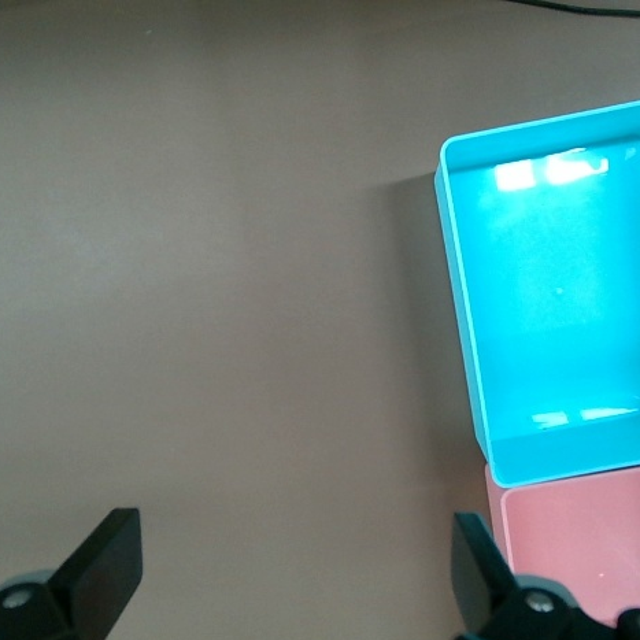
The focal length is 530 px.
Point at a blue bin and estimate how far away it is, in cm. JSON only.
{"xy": [587, 219], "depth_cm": 57.0}
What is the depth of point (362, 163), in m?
0.569
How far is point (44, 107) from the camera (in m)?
0.571
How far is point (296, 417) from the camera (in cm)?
59.8
